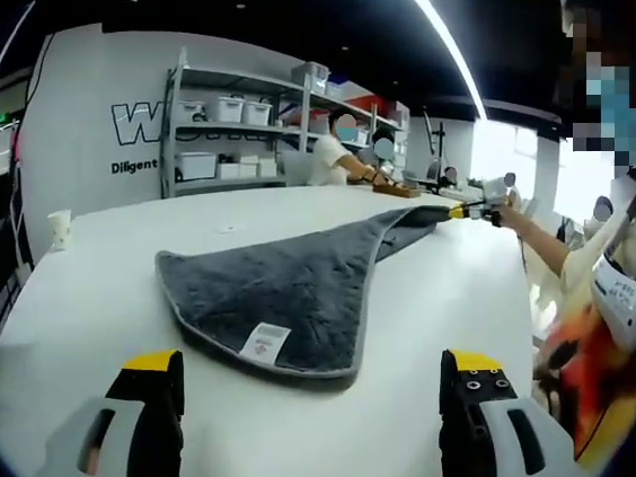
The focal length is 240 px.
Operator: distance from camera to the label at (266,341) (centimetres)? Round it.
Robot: 19 centimetres
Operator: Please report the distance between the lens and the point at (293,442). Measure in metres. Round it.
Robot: 0.11 metres
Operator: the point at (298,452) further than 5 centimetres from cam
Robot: Yep
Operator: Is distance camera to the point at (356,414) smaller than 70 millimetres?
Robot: Nope
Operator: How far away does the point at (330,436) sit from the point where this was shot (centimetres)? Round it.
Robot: 12 centimetres
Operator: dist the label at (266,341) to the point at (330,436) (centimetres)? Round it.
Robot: 10 centimetres
